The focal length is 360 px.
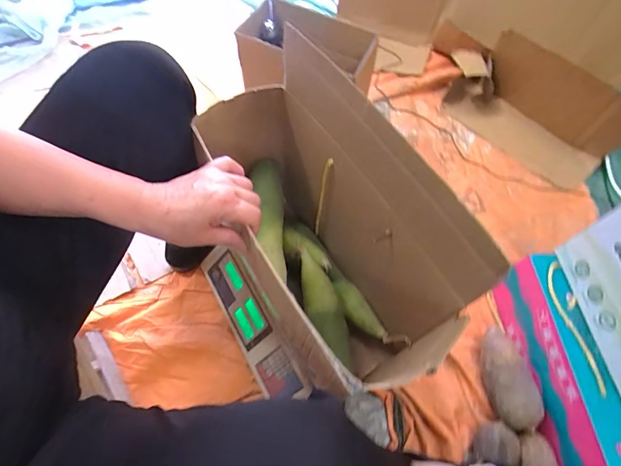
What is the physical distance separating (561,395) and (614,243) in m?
0.252

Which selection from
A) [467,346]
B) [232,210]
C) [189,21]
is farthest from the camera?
[189,21]

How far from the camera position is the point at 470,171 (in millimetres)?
938

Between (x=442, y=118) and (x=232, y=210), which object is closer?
(x=232, y=210)

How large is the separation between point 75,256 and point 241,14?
112.1 cm

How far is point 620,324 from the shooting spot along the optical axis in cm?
54.8

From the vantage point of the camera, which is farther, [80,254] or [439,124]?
[439,124]

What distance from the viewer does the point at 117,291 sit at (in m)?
0.692

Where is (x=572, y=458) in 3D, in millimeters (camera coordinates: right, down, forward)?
(396, 341, 547)

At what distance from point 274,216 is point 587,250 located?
50.8 centimetres

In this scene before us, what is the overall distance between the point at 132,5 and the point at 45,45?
320mm

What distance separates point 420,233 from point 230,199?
19.0cm

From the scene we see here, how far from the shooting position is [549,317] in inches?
24.43

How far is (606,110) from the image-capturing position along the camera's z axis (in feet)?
2.840

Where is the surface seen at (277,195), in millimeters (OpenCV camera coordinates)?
(-51, -57, 555)

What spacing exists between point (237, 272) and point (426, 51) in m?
0.986

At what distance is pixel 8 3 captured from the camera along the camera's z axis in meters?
1.113

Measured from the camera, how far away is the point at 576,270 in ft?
1.985

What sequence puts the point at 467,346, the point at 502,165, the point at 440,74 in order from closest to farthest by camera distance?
the point at 467,346 < the point at 502,165 < the point at 440,74

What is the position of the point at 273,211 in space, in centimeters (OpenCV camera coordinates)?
(-5.5, -3.1, 53.6)

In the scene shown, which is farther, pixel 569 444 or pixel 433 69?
pixel 433 69

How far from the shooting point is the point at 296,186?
1.976ft

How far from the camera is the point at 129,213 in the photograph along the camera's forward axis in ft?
1.091
